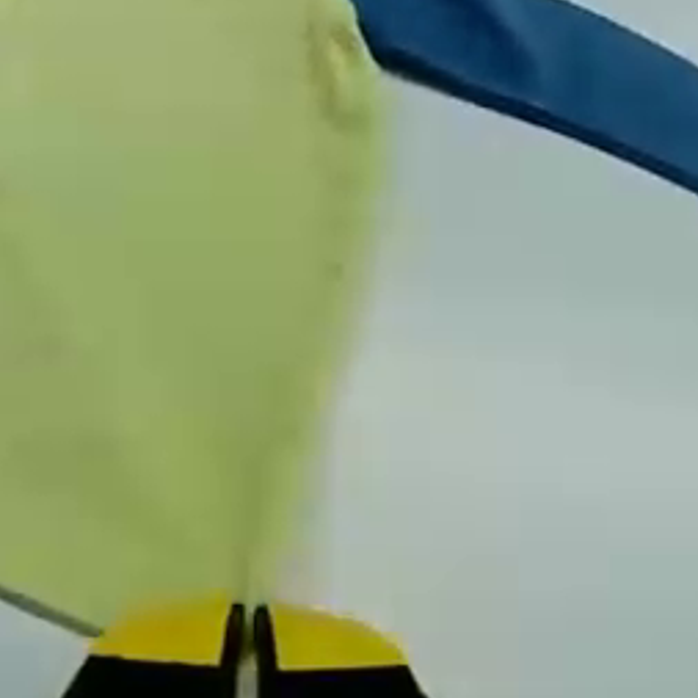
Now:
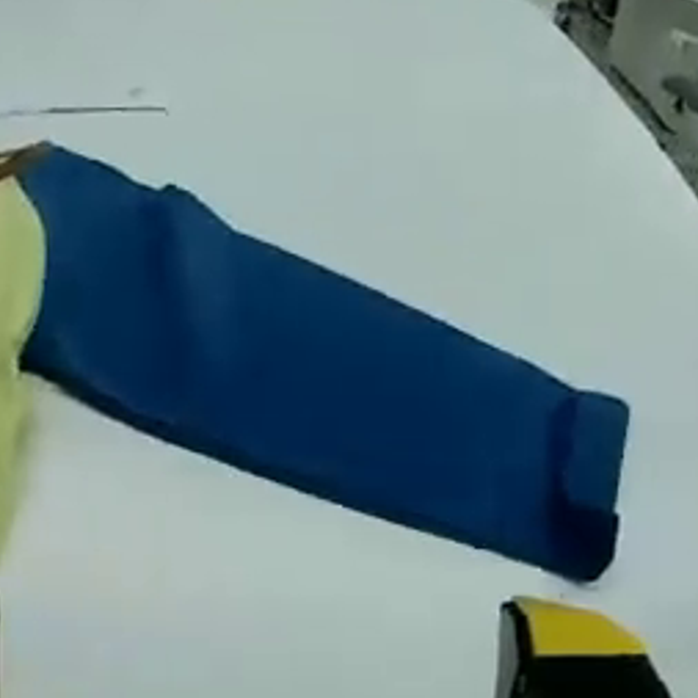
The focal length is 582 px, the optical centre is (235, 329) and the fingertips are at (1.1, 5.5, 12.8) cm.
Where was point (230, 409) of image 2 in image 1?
[576, 99]
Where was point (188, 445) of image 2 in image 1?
[543, 123]
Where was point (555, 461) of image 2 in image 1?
out of view
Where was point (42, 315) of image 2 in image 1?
[358, 10]
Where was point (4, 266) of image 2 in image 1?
out of view
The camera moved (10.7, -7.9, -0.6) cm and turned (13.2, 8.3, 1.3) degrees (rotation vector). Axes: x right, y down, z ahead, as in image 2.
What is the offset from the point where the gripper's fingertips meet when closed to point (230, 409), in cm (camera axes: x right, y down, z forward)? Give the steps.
Match in image 1: (576, 99)
Lens distortion: too large to triangulate
Depth ≈ 23.1 cm
Right of the camera = (x - centre x) * depth / focal length = (230 - 235) * 23.1 / 582 = -0.2 cm
Down from the camera = (y - centre y) * depth / focal length = (409 - 329) * 23.1 / 582 = 3.2 cm
From the fingertips = (right, down, depth) - fingertips = (-0.2, 3.2, 23.1) - (1.1, 5.5, 12.8) = (-1.3, -2.3, 10.3) cm
Between the fingers? no
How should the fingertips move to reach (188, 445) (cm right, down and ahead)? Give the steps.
Match in image 1: (543, 123)
Lens distortion: too large to triangulate
Depth ≈ 22.4 cm
Right of the camera = (x - centre x) * depth / focal length = (188 - 235) * 22.4 / 582 = -1.8 cm
Down from the camera = (y - centre y) * depth / focal length = (445 - 329) * 22.4 / 582 = 4.5 cm
From the fingertips = (right, down, depth) - fingertips = (-1.8, 4.5, 22.4) - (1.1, 5.5, 12.8) = (-2.9, -1.0, 9.6) cm
Between the fingers? no
